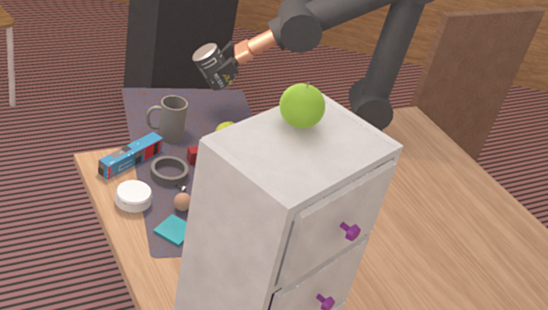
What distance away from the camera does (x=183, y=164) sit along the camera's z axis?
1.746 m

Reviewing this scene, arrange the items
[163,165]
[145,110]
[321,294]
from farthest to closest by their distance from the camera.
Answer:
1. [145,110]
2. [163,165]
3. [321,294]

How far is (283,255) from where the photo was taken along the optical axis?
1011 millimetres

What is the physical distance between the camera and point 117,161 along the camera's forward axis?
1675mm

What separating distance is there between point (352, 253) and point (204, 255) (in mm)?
252

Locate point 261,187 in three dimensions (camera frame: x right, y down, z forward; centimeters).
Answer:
(-1.7, 4.5, 95.7)

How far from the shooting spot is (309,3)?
1.767 meters

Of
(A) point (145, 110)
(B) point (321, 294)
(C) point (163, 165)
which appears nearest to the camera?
(B) point (321, 294)

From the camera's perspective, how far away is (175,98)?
1839mm

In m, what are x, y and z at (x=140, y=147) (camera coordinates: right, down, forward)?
(-0.338, -0.020, 1.737)

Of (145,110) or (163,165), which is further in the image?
(145,110)

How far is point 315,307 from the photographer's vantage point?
46.66 inches

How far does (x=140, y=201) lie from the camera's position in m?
1.590

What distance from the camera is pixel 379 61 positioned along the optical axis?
1836 millimetres

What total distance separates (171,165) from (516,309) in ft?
2.936

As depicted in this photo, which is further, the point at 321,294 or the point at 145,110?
the point at 145,110

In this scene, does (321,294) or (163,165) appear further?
(163,165)

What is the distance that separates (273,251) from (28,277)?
1.851 meters

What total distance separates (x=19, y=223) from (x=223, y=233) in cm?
196.5

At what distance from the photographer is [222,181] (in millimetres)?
1013

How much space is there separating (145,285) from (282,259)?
0.523 meters

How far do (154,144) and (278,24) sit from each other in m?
0.444

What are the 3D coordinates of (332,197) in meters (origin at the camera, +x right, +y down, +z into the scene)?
(0.085, 0.061, 0.998)
